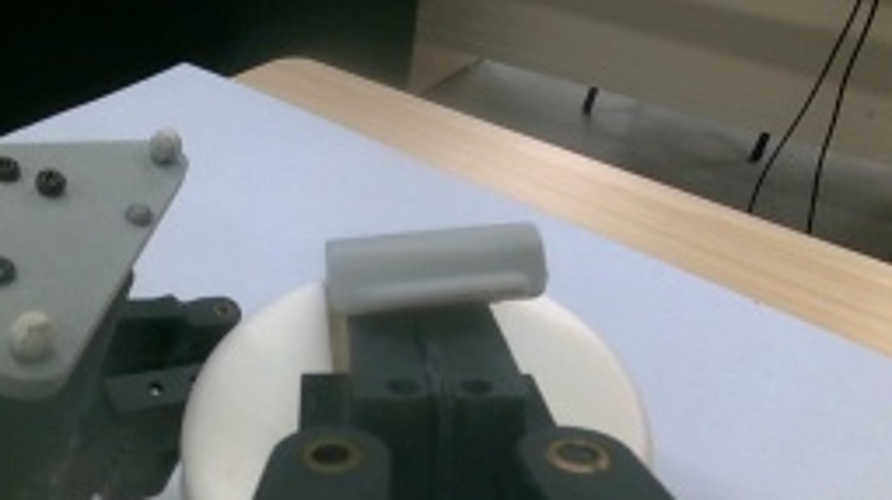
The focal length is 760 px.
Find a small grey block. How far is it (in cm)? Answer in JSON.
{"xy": [439, 263], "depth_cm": 9.7}
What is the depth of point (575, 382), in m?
0.118
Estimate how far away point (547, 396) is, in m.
0.114
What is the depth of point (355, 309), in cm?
10.0
